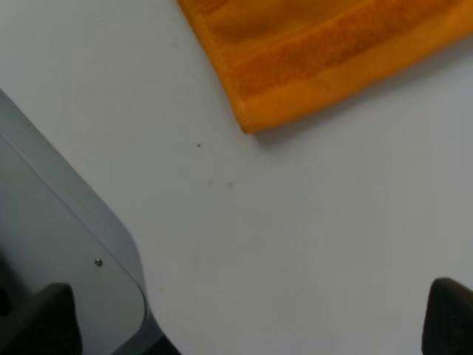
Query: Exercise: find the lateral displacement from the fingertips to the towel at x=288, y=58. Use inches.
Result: It comes to 1.1 inches right.
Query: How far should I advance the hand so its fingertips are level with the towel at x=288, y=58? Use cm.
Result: 13.2 centimetres ahead.
